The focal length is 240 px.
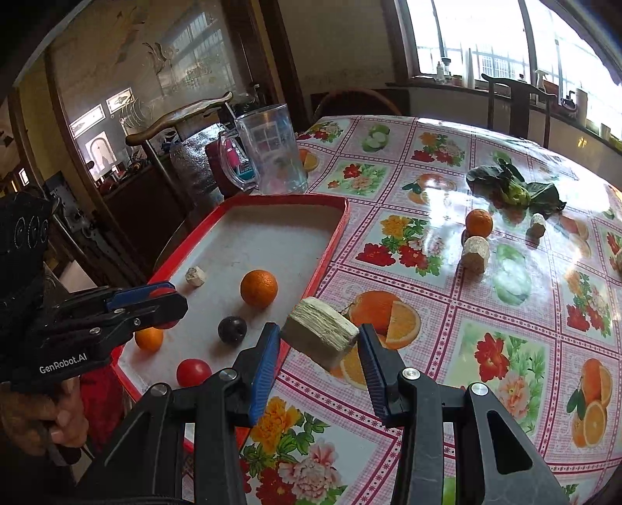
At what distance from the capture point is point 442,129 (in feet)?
1.199

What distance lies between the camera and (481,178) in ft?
0.919

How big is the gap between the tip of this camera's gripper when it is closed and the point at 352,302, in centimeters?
8.8

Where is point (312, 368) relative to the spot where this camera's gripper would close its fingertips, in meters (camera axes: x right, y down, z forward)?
(-0.005, 0.043, 0.047)

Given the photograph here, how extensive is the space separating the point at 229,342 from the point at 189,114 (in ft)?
2.551

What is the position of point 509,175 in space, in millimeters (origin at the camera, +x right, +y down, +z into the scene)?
(293, -141, 256)

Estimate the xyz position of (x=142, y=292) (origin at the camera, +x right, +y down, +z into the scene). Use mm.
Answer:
(-133, 19, 147)

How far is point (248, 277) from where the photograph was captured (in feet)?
0.703

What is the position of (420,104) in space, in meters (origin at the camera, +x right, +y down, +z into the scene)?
(0.670, -1.052, 1.176)

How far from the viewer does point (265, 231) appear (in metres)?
0.310

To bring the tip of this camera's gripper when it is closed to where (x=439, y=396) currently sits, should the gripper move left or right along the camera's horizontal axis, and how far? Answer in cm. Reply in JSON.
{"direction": "right", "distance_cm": 3.9}

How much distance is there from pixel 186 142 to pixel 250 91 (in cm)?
98.9

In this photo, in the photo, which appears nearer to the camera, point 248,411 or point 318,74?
point 248,411

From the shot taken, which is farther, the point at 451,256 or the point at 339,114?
the point at 339,114

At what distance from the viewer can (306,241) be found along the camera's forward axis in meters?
0.280

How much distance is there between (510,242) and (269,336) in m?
0.282

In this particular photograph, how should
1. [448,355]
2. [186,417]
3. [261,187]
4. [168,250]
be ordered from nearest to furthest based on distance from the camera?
[186,417] < [448,355] < [261,187] < [168,250]

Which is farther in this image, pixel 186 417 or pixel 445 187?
pixel 445 187

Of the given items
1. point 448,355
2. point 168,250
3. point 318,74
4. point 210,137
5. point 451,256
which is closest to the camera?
point 448,355

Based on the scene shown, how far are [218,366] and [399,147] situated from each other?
433mm

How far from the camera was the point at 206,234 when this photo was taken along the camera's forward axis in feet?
1.063

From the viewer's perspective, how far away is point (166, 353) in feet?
0.669

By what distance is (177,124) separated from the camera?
57.4 cm

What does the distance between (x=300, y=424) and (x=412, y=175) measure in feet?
1.189

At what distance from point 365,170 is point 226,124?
0.724 m

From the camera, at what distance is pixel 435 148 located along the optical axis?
1.159 feet

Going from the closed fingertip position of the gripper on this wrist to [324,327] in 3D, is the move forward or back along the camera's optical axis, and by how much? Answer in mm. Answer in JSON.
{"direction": "back", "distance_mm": 21}
